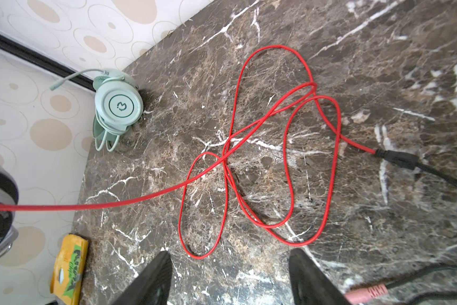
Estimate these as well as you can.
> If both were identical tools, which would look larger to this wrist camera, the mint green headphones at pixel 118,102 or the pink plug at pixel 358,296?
the pink plug
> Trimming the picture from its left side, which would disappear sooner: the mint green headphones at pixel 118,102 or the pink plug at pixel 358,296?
the mint green headphones
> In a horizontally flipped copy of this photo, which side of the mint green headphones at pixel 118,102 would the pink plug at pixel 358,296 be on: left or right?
left
